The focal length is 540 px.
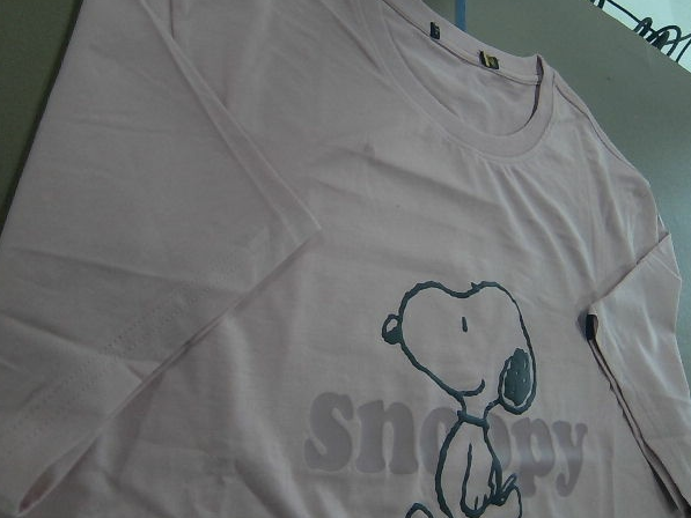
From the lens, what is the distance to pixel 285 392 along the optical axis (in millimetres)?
248

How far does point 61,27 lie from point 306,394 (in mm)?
196

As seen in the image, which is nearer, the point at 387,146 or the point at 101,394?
the point at 101,394

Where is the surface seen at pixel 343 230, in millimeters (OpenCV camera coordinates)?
(-1, -15, 287)

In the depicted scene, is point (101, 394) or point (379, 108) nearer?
point (101, 394)

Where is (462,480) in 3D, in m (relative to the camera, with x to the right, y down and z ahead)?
(0.064, 0.121, 0.294)

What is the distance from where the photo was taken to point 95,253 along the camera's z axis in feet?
0.705

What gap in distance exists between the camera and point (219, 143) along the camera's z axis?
25.7 cm

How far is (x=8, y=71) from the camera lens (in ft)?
0.700

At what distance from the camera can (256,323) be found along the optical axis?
0.248 meters

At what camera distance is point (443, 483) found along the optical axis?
0.941 feet

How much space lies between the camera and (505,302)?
1.133 ft

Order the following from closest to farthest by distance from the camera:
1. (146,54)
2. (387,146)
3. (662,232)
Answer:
(146,54)
(387,146)
(662,232)

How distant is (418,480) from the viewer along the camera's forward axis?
27.9 cm

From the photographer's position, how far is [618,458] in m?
0.374

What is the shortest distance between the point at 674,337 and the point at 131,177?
437 mm

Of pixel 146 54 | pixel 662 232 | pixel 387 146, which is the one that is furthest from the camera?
pixel 662 232

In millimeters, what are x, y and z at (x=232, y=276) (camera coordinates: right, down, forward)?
(-52, 8, 246)

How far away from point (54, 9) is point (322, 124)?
13.5 cm

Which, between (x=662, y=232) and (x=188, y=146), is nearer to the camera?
(x=188, y=146)

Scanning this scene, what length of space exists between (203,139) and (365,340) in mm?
128

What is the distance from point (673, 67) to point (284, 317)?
549 millimetres
